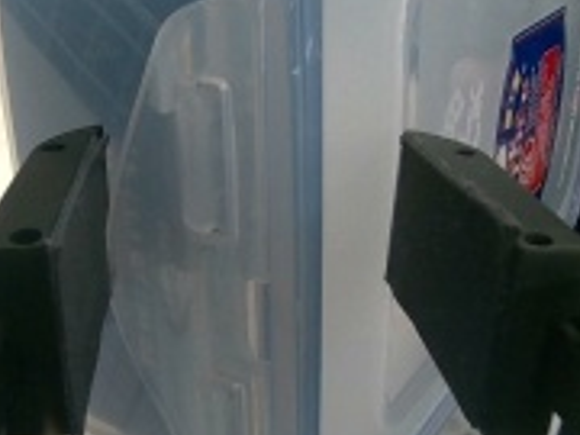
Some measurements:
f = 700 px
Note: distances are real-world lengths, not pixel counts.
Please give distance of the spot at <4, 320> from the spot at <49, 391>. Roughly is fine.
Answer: 1 centimetre
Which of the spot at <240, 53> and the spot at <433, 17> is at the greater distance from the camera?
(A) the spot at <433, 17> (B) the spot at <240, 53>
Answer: A
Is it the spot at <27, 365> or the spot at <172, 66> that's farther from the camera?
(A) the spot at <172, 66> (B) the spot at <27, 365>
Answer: A
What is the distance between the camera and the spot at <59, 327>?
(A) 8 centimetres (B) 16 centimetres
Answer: A
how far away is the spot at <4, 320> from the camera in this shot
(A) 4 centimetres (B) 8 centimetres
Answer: B
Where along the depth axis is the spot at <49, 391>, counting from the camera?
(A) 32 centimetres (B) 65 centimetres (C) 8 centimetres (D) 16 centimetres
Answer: C
